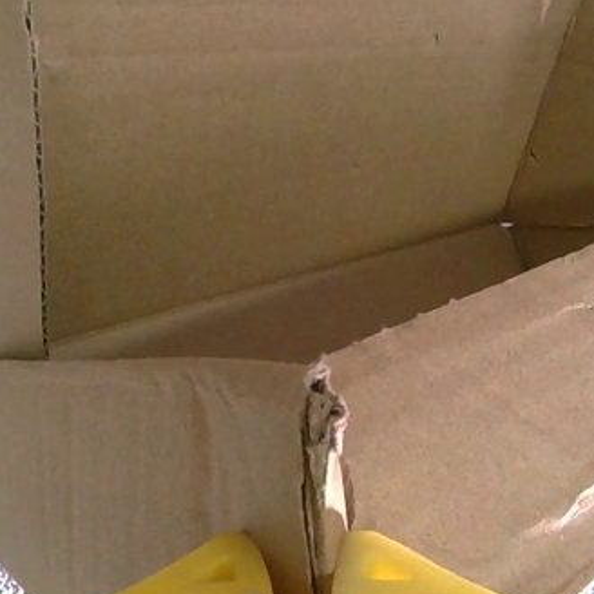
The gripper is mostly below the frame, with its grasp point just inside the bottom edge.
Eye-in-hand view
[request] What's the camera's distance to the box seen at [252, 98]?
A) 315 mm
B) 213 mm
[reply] B)
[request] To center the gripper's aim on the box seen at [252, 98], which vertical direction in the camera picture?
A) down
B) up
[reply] B)
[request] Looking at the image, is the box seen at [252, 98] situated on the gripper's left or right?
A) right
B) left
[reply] B)
